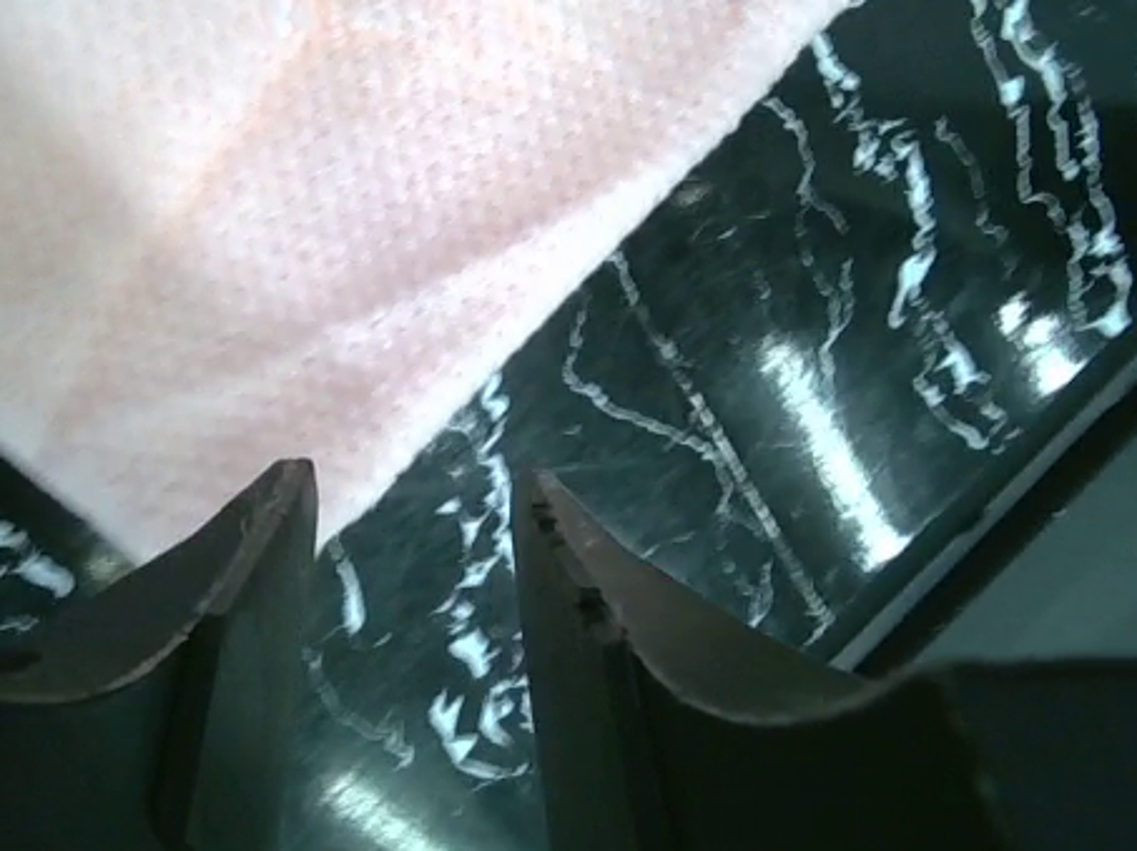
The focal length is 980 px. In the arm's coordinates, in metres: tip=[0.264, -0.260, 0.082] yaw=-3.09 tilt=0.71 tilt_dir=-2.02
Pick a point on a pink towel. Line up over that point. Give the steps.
Pink towel: at (247, 109)
Where the gripper would land: (328, 415)
Offset right in the picture ≈ -0.013 m
Offset up in the picture ≈ 0.057 m
Picture right, in the arm's axes = (cos(yaw), sin(yaw)) = (cos(-3.09), sin(-3.09)) = (-0.999, -0.052)
Picture up, in the arm's axes = (-sin(yaw), cos(yaw)) = (0.052, -0.999)
Move = offset right × picture right + offset up × picture up = -0.013 × (-0.999, -0.052) + 0.057 × (0.052, -0.999) = (0.016, -0.056) m
New position = tip + move = (0.264, -0.260) + (0.016, -0.056) = (0.280, -0.316) m
Length of the move = √(0.016² + (-0.056)²) = 0.058 m
Already lined up (within 0.02 m)? 0.058 ≥ 0.02, so no
